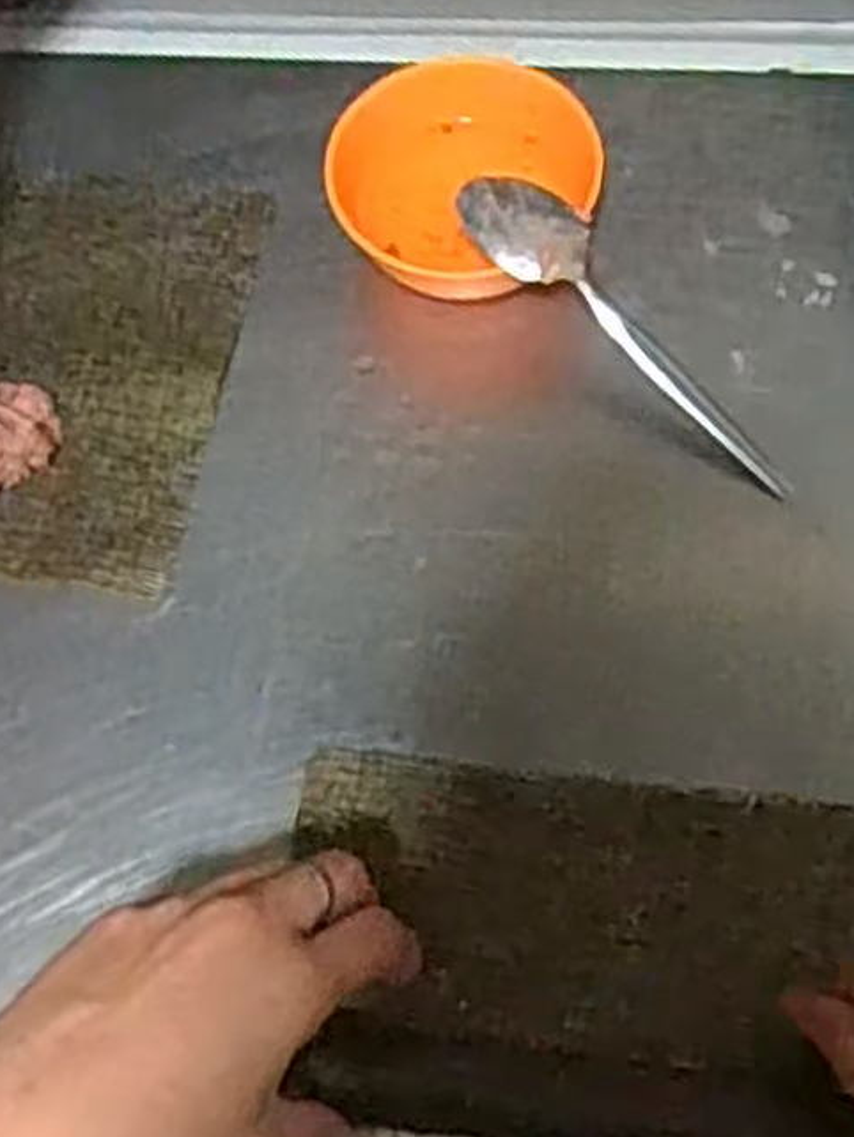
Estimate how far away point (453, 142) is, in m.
0.547
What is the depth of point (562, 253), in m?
0.530
